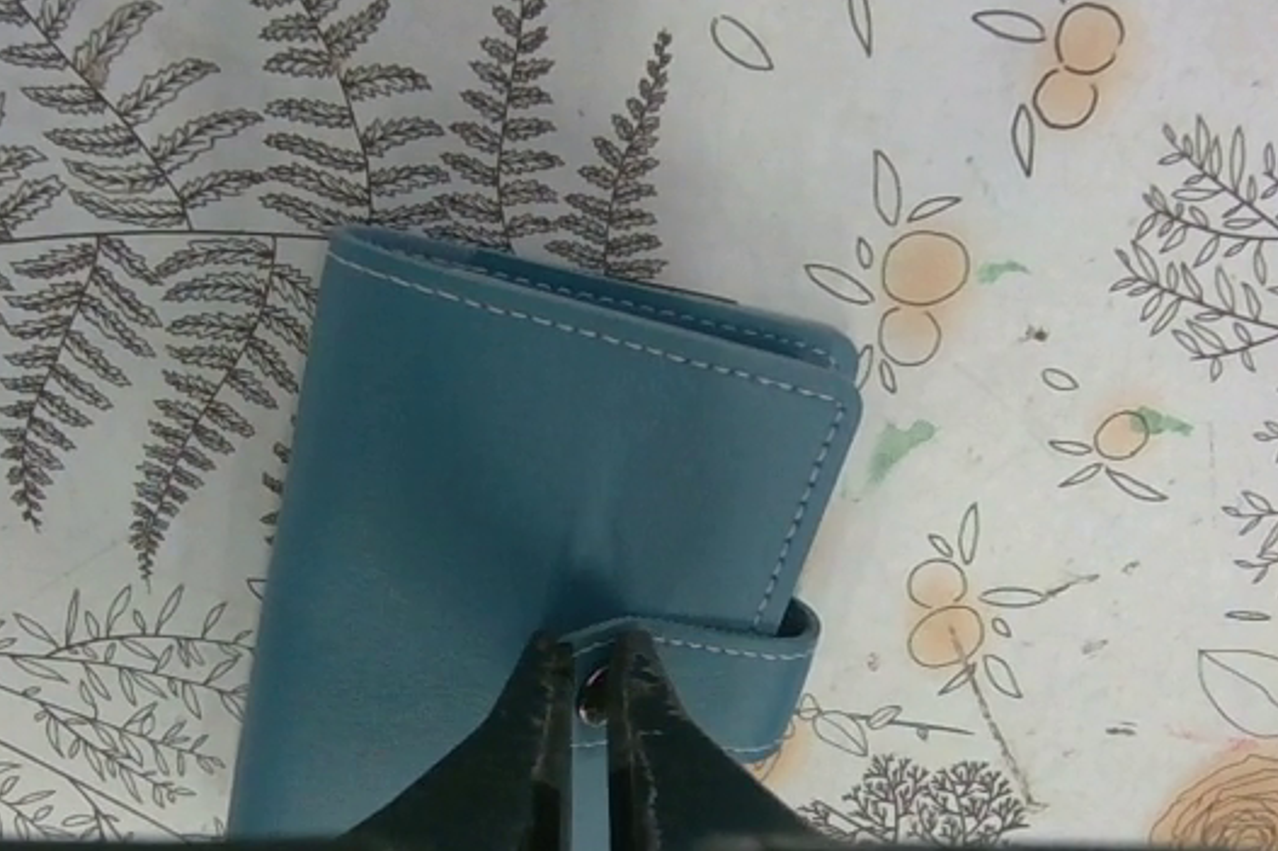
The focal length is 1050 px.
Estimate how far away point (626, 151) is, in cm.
14.5
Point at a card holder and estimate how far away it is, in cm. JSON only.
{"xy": [571, 442], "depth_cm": 14.0}
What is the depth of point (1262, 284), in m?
0.156
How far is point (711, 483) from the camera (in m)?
0.143
